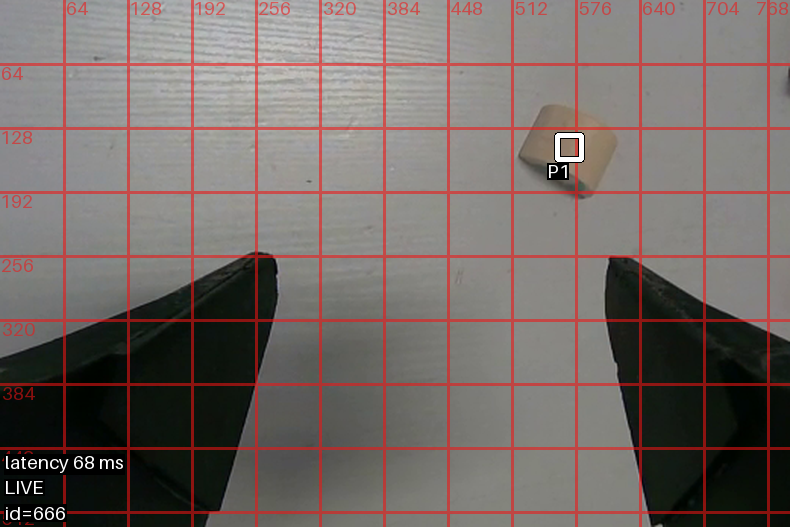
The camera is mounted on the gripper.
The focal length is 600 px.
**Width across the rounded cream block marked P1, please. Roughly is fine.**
4 cm

